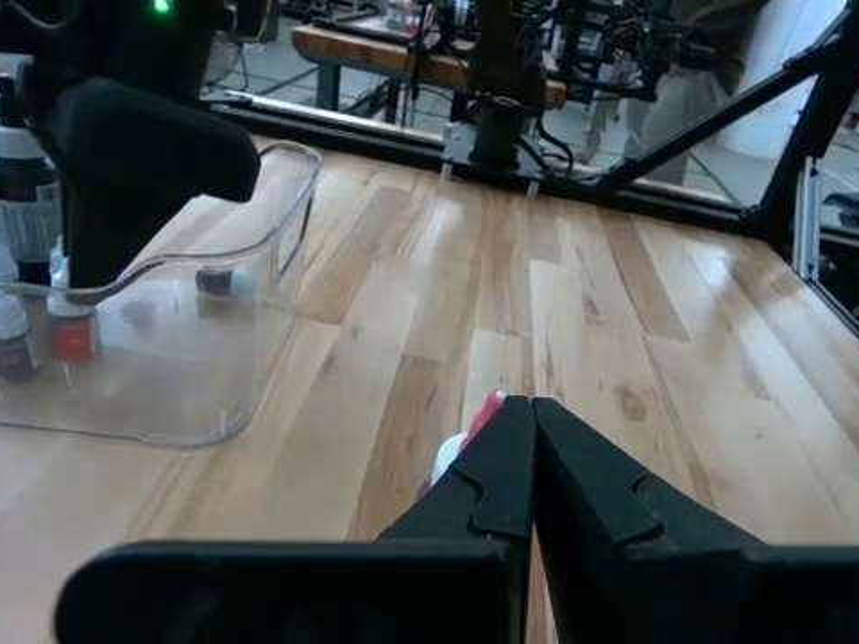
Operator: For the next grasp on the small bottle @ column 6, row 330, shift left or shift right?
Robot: left
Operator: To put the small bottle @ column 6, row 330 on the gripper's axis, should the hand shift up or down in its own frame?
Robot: down
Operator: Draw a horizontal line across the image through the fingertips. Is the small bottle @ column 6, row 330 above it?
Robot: yes
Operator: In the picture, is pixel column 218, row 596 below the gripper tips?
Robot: yes
